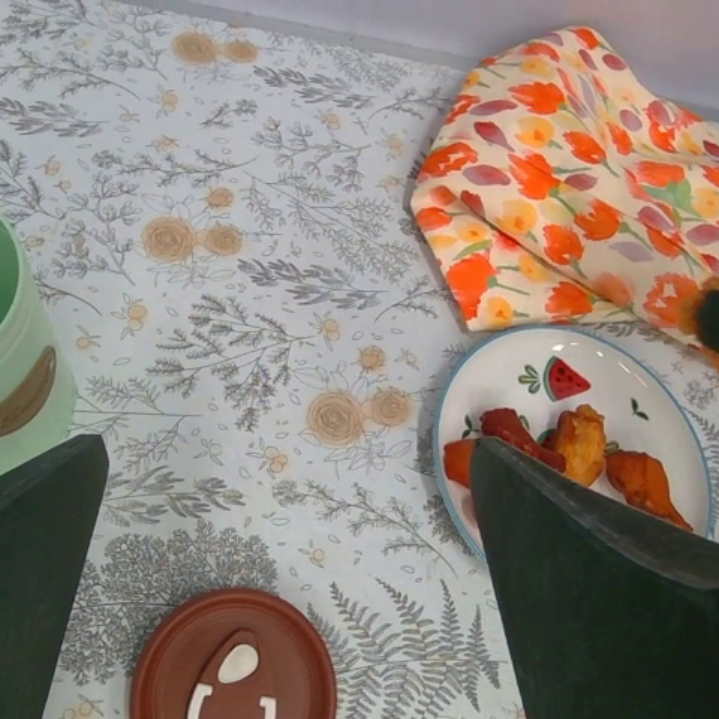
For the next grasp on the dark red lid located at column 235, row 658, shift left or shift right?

Left

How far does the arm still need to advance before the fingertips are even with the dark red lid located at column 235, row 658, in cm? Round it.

2 centimeters

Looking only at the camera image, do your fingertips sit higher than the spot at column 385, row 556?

Yes

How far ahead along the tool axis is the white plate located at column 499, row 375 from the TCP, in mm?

217 millimeters

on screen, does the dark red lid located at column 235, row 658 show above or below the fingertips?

Below

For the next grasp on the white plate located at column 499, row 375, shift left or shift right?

Right

